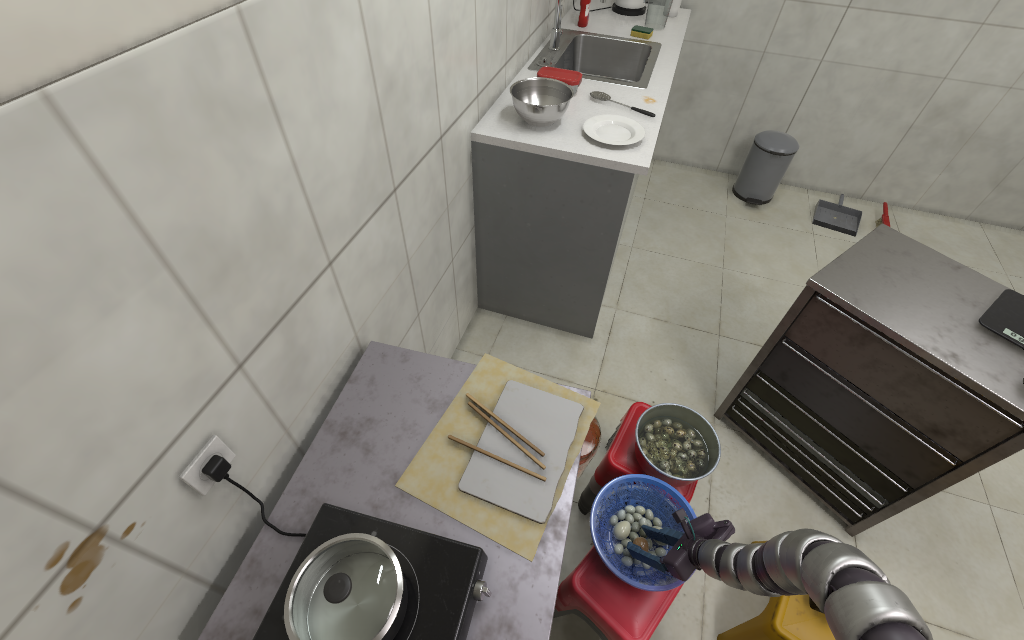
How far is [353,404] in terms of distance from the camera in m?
1.13

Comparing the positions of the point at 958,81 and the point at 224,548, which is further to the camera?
the point at 958,81

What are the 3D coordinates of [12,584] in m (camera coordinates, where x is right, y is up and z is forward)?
(-0.622, -0.330, 0.583)

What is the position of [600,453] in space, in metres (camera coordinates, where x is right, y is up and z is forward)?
(0.347, -0.524, 1.835)

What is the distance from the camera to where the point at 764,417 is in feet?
5.75

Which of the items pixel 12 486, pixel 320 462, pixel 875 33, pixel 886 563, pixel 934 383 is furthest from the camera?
pixel 875 33

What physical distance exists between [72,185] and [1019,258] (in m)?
4.03

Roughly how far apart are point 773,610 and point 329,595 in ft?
4.01

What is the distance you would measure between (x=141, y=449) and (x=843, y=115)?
3.48 meters

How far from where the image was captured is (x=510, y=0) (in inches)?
65.61

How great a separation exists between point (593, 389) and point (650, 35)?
1.72 m

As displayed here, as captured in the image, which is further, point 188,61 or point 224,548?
point 224,548

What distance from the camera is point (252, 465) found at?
970mm

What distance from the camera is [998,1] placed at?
2.19 meters

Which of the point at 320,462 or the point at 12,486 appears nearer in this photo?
the point at 12,486

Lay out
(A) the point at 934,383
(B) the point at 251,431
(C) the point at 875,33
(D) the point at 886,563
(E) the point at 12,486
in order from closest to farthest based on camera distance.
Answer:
(E) the point at 12,486 < (B) the point at 251,431 < (A) the point at 934,383 < (D) the point at 886,563 < (C) the point at 875,33

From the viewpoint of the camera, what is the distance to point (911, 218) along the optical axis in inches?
114.21

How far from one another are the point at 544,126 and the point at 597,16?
1.25 meters

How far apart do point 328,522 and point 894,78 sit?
3362 millimetres

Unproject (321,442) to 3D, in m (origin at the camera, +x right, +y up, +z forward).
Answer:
(-0.434, -0.279, 1.066)

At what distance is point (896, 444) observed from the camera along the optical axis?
1.38 meters

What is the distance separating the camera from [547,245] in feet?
6.18

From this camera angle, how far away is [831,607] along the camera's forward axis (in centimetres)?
62.3
